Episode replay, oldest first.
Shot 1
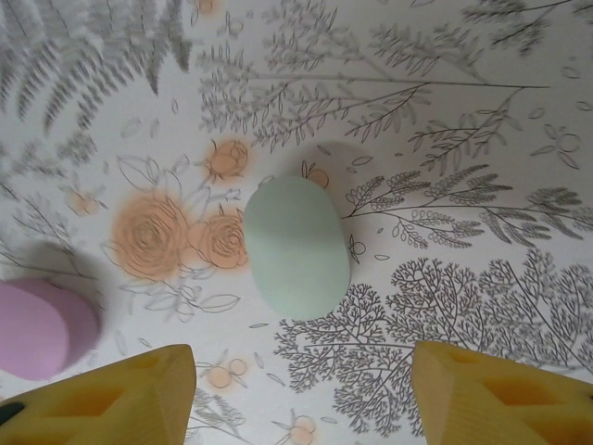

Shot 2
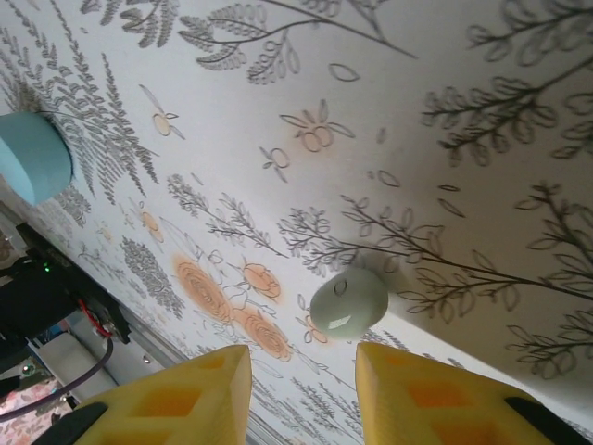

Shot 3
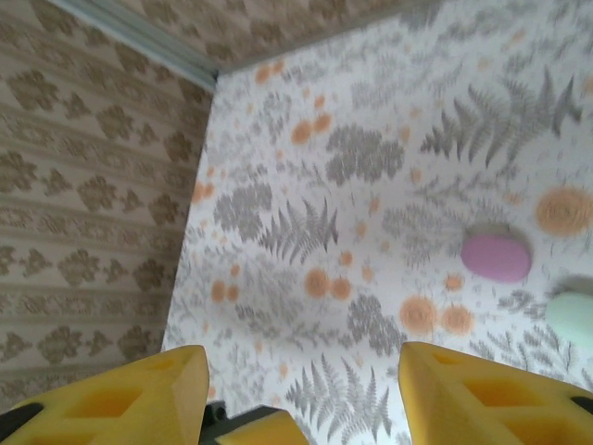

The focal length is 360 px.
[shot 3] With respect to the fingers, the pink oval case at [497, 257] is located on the right.
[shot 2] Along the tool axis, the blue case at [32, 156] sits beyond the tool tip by eleven centimetres.
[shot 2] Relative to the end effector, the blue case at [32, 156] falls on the left.
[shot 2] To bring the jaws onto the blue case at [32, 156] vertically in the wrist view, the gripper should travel three centimetres up.
